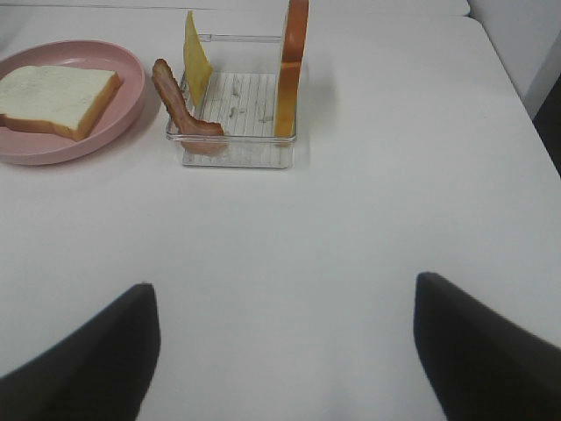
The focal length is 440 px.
The camera is separated from the plate at <53, 149> by 19 in.
The segment joining the spot at <259, 119> and the plate at <53, 149> has a length of 9 in.
Measured from the camera, the closer of the spot at <228, 244> and the spot at <259, 119> is the spot at <228, 244>.
The 3D distance between the spot at <429, 193> and the spot at <284, 264> comes to 7 in.
The nearer to the camera, of the spot at <156, 164> and the spot at <284, 264>, is the spot at <284, 264>.
From where the picture was taken, the spot at <548, 193> is about 18 in away.
From where the picture was taken, the spot at <342, 267> is about 16 in away.
